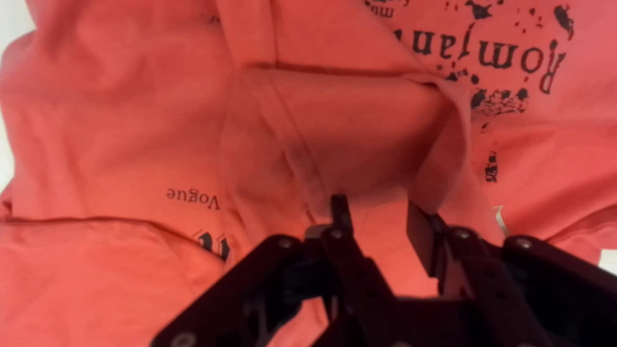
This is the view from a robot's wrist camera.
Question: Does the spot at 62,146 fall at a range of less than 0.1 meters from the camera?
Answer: No

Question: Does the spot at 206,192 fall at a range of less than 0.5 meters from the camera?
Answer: Yes

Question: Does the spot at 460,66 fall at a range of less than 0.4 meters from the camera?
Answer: Yes

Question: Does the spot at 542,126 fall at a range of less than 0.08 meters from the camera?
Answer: No

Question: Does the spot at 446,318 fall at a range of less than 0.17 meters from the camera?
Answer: Yes

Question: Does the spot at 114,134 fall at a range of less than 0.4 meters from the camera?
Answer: Yes

